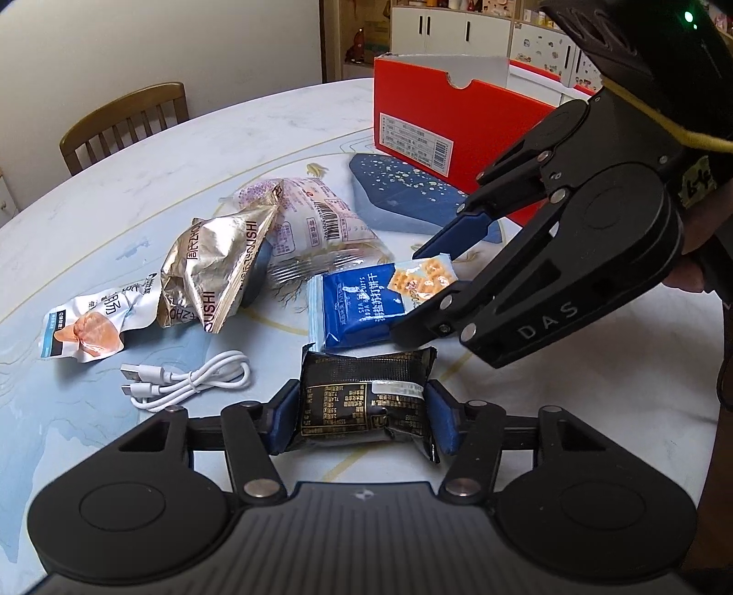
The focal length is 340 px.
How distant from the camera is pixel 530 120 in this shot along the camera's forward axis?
0.21 meters

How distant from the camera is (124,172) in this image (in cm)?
36.6

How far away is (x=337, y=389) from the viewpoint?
0.436ft

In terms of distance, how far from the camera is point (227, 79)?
0.96m

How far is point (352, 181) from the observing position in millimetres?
312

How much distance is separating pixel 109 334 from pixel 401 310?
0.612 ft

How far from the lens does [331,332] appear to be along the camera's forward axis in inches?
7.03

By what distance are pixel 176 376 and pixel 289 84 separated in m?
1.37

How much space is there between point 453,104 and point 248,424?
0.29 m

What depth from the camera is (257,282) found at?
19.5 centimetres

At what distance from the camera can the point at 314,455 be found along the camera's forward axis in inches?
5.79

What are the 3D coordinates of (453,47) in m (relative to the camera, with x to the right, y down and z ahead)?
(0.596, -1.720, 1.758)

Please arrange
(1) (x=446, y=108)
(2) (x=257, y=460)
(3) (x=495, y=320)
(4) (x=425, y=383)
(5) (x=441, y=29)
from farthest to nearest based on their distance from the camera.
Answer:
(5) (x=441, y=29) > (1) (x=446, y=108) > (4) (x=425, y=383) > (3) (x=495, y=320) > (2) (x=257, y=460)

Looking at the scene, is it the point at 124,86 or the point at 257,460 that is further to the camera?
the point at 124,86

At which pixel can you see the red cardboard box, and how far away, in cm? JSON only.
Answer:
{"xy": [458, 119], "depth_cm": 25.9}

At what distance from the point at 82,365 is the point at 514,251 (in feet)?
0.85

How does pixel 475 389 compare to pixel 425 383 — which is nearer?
pixel 425 383

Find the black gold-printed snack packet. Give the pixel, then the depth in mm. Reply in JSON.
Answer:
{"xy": [367, 403], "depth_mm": 128}

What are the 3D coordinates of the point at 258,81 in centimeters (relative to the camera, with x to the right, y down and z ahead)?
(-39.8, -84.2, 105.1)
